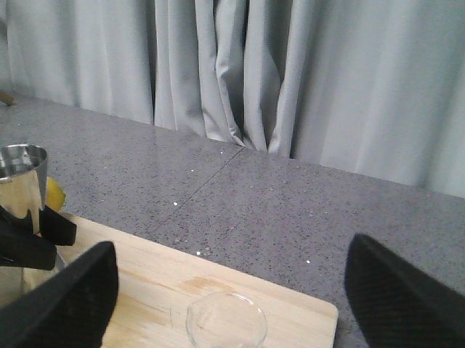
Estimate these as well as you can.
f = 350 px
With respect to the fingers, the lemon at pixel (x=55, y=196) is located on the left.
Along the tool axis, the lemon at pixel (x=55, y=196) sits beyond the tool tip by 23.8 cm.
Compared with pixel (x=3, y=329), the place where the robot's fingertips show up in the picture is higher.
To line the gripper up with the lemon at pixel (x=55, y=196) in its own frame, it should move 18.1 cm to the left and 8.7 cm down.
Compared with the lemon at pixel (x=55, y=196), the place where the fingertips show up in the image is lower.
